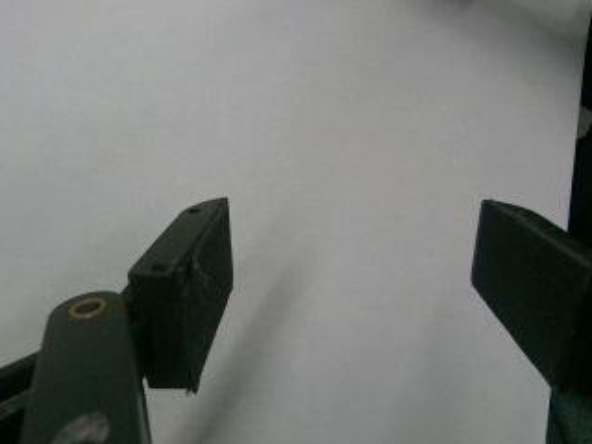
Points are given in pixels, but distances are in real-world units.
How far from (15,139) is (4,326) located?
0.266 ft

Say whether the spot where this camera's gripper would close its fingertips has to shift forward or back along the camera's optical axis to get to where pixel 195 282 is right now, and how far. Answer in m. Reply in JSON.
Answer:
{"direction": "back", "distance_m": 0.033}

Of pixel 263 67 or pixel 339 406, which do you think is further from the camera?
pixel 263 67

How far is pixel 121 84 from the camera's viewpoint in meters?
0.20

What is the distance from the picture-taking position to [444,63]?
27.5 cm

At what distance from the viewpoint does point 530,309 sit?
83mm

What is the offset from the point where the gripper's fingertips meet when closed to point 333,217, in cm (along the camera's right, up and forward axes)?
(0.4, 0.4, 7.9)

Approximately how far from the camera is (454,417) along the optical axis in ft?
0.51

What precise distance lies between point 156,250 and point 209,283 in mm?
15

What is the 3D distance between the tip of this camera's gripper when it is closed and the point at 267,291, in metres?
0.07

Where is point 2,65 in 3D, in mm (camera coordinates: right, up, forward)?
(-136, 73, 191)

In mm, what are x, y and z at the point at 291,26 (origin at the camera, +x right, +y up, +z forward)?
(-3, 124, 255)

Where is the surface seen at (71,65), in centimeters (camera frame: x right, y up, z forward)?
(-11.0, 7.7, 20.0)

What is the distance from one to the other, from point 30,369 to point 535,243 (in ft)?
0.31

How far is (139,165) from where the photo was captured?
0.18 metres

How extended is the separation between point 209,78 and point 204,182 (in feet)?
0.22

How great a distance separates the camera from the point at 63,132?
180 millimetres

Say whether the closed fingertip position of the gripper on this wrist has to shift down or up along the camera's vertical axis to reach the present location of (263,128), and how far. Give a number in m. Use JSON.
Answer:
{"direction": "up", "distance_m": 0.050}

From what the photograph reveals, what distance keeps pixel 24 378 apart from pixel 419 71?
0.27 metres

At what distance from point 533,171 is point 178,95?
0.691ft

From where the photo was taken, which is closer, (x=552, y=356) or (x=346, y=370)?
(x=552, y=356)

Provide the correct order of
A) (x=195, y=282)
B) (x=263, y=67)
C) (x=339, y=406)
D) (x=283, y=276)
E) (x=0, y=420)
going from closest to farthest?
1. (x=0, y=420)
2. (x=195, y=282)
3. (x=339, y=406)
4. (x=283, y=276)
5. (x=263, y=67)

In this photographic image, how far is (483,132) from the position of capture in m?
0.25

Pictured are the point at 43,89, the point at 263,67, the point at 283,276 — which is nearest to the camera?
the point at 283,276

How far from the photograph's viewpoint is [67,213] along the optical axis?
162 mm

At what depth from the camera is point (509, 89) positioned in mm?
277

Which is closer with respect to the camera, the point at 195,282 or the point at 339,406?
the point at 195,282
